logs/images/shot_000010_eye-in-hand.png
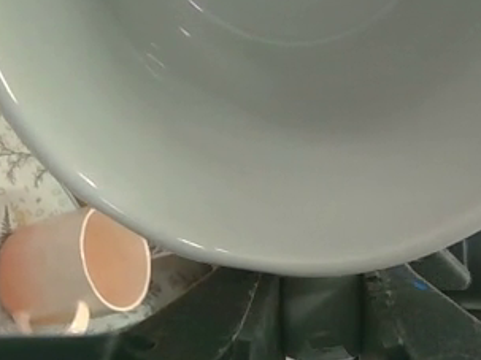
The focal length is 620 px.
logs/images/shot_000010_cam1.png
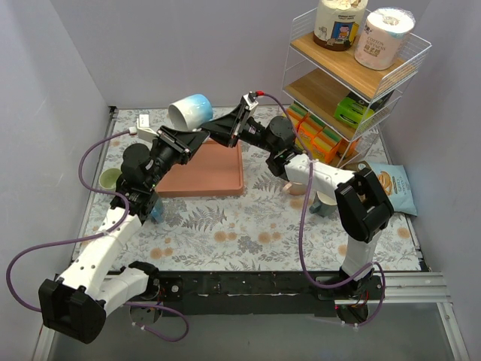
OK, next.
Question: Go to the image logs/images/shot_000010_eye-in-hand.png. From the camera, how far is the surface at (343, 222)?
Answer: 96mm.

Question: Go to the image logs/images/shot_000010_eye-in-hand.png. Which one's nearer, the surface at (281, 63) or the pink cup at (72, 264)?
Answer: The surface at (281, 63).

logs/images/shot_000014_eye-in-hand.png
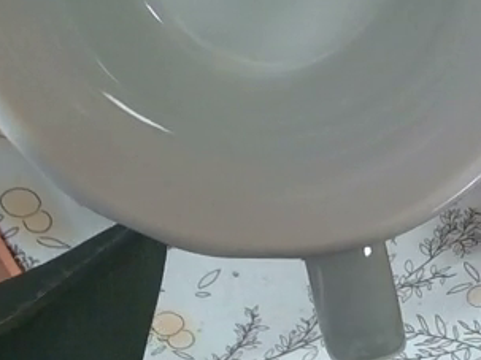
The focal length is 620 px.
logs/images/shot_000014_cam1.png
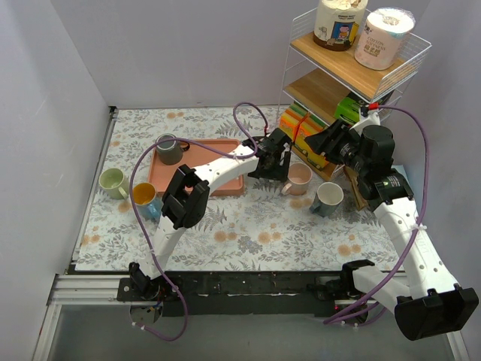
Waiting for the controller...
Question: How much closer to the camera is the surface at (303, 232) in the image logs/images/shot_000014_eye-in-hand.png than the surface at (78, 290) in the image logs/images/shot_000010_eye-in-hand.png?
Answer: 378mm.

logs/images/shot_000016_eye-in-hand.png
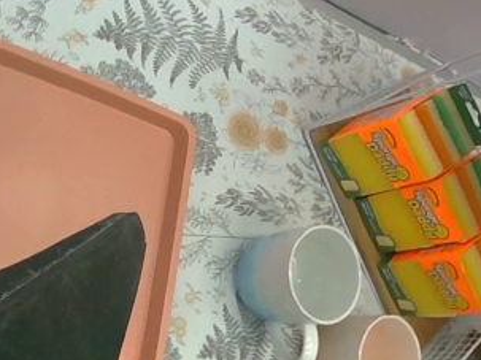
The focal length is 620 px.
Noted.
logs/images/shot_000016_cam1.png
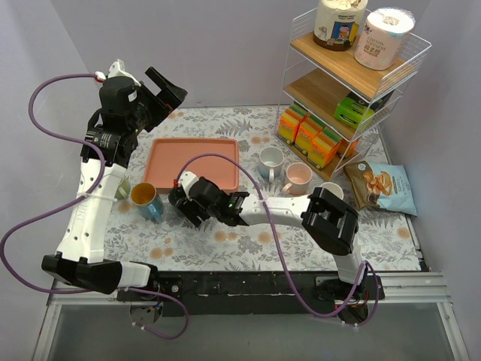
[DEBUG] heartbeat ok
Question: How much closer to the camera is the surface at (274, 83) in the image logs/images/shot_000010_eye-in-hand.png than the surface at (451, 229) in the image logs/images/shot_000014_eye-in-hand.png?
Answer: 71mm.

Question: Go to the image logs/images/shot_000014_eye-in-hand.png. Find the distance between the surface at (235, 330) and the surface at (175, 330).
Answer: 20mm.

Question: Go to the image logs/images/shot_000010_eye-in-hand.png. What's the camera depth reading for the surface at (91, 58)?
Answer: 99mm.

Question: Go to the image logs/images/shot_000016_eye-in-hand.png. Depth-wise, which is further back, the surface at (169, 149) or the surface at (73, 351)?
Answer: The surface at (169, 149).

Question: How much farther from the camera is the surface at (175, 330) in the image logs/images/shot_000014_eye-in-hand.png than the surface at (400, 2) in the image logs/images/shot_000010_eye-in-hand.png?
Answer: 87mm.

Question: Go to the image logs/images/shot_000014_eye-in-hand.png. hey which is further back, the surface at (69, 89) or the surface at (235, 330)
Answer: The surface at (235, 330).

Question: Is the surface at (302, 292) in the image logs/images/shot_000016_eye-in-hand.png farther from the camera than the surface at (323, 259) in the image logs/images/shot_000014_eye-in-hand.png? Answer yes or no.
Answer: Yes.

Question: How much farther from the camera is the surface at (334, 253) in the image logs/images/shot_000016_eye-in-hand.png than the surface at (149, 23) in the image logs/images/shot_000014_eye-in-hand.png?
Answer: 439mm.

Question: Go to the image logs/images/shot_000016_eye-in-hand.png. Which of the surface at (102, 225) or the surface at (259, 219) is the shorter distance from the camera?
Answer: The surface at (102, 225).

